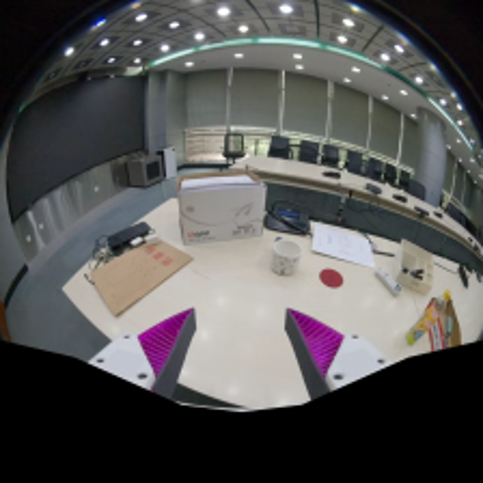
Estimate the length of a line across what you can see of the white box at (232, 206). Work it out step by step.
Physical span: about 31.2 cm
Endpoints: (179, 210), (265, 204)
Span in the image = sqrt((265 - 179)^2 + (210 - 204)^2) = 86 px
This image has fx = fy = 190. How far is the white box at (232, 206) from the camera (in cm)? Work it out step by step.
Depth = focal length * physical span / span in the image = 190 * 31.2 / 86 = 68.9 cm
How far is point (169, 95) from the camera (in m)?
3.286
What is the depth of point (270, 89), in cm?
374.1
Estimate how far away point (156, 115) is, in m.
3.409
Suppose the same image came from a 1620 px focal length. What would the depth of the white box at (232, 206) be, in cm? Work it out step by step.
Depth = focal length * physical span / span in the image = 1620 * 31.2 / 86 = 587.7 cm
